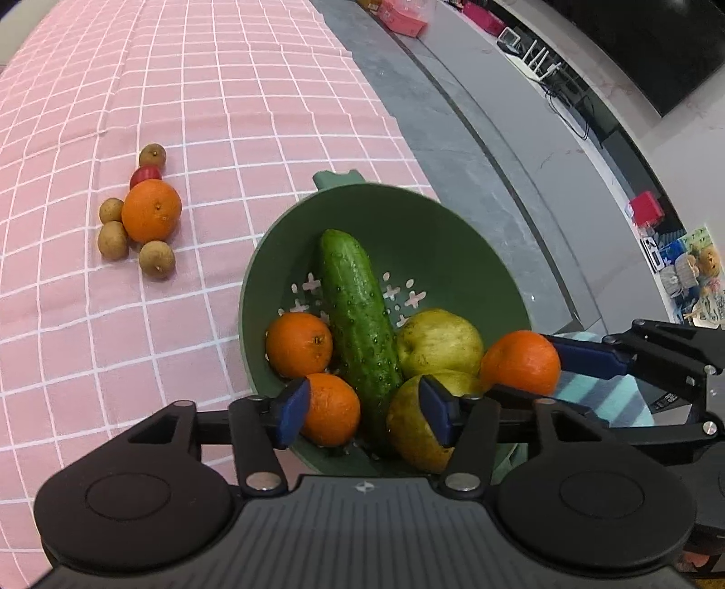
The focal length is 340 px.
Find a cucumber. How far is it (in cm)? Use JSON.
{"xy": [363, 336], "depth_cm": 20.7}
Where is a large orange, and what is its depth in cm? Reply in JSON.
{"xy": [522, 360], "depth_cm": 14.3}
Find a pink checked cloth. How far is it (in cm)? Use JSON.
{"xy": [253, 97], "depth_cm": 31.5}
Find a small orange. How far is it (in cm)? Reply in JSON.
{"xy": [333, 416], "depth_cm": 18.1}
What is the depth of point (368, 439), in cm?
21.0
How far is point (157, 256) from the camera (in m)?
0.199
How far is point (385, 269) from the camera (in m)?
0.281
